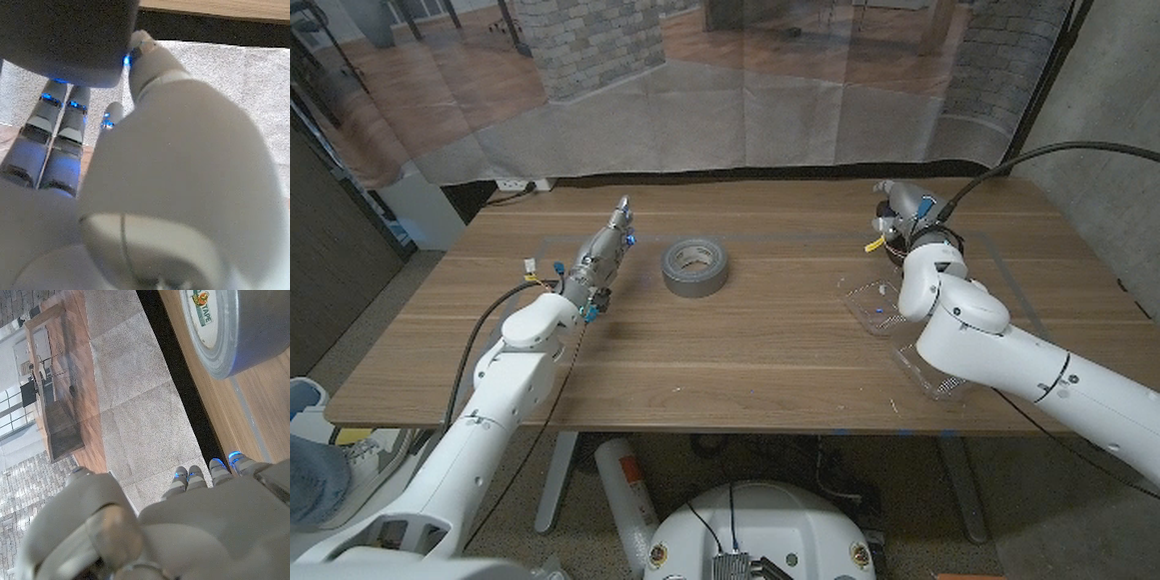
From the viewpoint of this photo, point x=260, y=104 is 53.3 cm away.
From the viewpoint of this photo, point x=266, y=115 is 53.7 cm away.
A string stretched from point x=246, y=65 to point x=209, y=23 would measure 10.6 cm.
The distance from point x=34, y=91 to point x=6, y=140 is 9.9 cm.
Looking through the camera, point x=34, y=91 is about 47.0 cm away.
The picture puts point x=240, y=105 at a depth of 52.8 cm.
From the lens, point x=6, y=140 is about 47.0 cm away.
